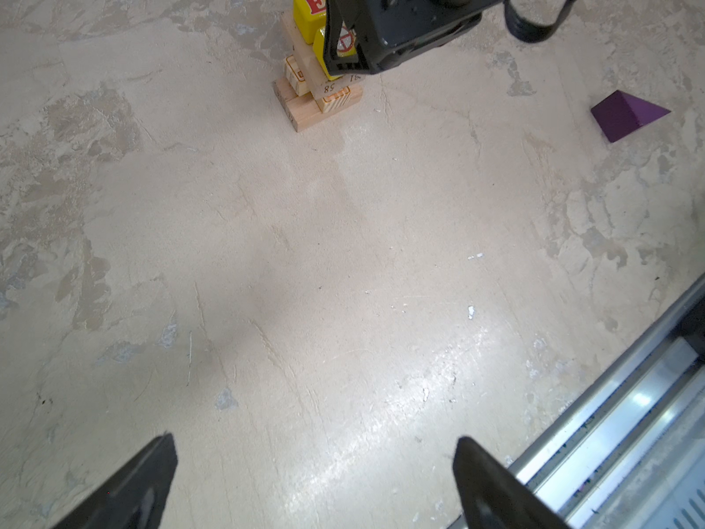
Query: What left/right and up/down correction puts the yellow cube at [312, 19] dead ahead of the jaws, in inches?
Result: right: 0.1 inches / up: 5.4 inches
Query: Determine if the end effector, advanced 4.1 inches along its pointing direction, would still be short of the yellow cube at [312, 19]. Answer yes or no.
Result: yes
